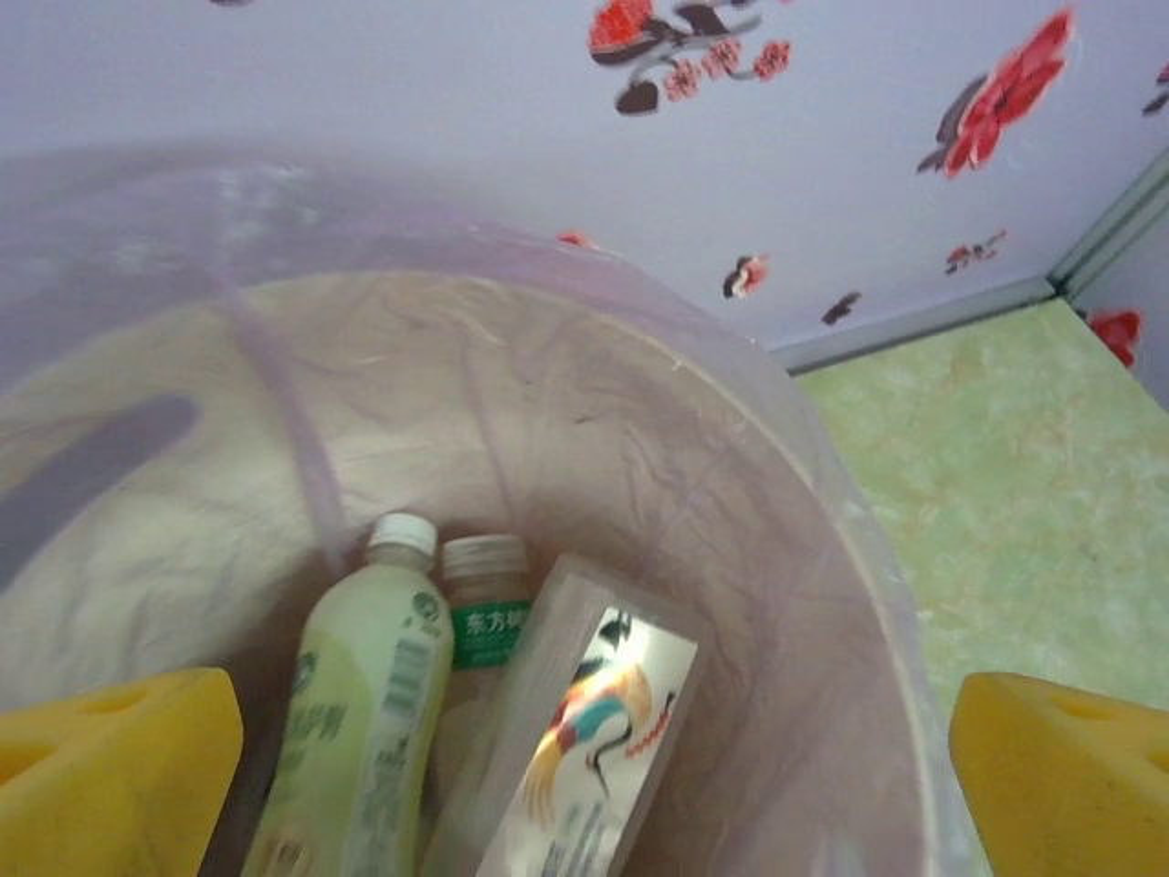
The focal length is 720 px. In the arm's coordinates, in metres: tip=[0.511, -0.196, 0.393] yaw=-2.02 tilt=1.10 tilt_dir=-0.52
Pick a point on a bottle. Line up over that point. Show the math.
Bottle: pixel (338, 817)
Going straight down, the gripper lands at: (517, 810)
Gap right in the image: about -0.062 m
Gap up in the image: about -0.002 m
Image right, in the arm's axes = (cos(yaw), sin(yaw)) = (cos(-2.02), sin(-2.02)) = (-0.434, -0.901)
Image up, in the arm's axes = (-sin(yaw), cos(yaw)) = (0.901, -0.434)
Move = gap right * image right + gap up * image up = -0.062 * (-0.434, -0.901) + (-0.002) * (0.901, -0.434) = (0.025, 0.057) m
New position = tip + move = (0.511, -0.196) + (0.025, 0.057) = (0.536, -0.139) m
Length of the move = sqrt(0.025^2 + 0.057^2) = 0.062 m
Lined up before the move (within 0.02 m)? 0.062 >= 0.02, so no
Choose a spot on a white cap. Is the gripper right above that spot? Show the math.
White cap: pixel (399, 528)
Going straight down, the gripper lands at: (517, 810)
Gap right in the image: about -0.062 m
Gap up in the image: about 0.121 m
Image right, in the arm's axes = (cos(yaw), sin(yaw)) = (cos(-2.02), sin(-2.02)) = (-0.434, -0.901)
Image up, in the arm's axes = (-sin(yaw), cos(yaw)) = (0.901, -0.434)
Move = gap right * image right + gap up * image up = -0.062 * (-0.434, -0.901) + 0.121 * (0.901, -0.434) = (0.136, 0.003) m
New position = tip + move = (0.511, -0.196) + (0.136, 0.003) = (0.647, -0.193) m
Length of the move = sqrt(0.136^2 + 0.003^2) = 0.136 m
Lined up (within 0.02 m)? 0.136 >= 0.02, so no
